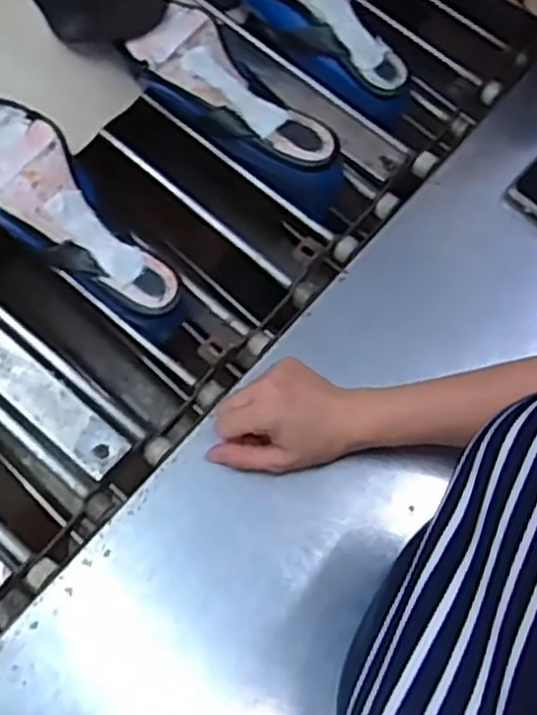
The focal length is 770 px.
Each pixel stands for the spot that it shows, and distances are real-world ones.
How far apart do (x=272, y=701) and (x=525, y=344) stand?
36.7cm

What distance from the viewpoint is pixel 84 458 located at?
642 millimetres

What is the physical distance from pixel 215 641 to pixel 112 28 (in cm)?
58.4

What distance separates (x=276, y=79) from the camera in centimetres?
83.1

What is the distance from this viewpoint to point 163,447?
653 millimetres

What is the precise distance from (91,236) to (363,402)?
0.280 m

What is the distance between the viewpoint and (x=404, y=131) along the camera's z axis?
0.787 m

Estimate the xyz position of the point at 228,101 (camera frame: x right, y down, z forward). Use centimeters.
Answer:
(-3.7, -23.9, 71.7)

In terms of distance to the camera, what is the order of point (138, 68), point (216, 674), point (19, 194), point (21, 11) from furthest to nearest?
point (21, 11) → point (138, 68) → point (19, 194) → point (216, 674)

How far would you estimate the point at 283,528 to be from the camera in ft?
1.972

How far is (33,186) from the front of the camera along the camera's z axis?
0.658 meters

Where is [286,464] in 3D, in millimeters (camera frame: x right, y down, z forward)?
(14, 82, 589)

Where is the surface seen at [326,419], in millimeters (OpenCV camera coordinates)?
(45, 47, 578)

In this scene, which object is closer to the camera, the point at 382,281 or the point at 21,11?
the point at 382,281

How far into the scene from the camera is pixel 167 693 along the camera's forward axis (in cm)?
55.5

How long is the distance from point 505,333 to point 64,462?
40.0 centimetres

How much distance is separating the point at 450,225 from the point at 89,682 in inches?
19.45

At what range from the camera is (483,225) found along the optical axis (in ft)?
2.363

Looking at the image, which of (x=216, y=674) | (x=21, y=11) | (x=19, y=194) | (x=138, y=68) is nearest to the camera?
(x=216, y=674)

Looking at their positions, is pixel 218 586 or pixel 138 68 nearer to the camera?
pixel 218 586

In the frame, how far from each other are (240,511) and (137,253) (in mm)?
246

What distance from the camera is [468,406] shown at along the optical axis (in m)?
0.564

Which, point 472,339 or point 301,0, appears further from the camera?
point 301,0
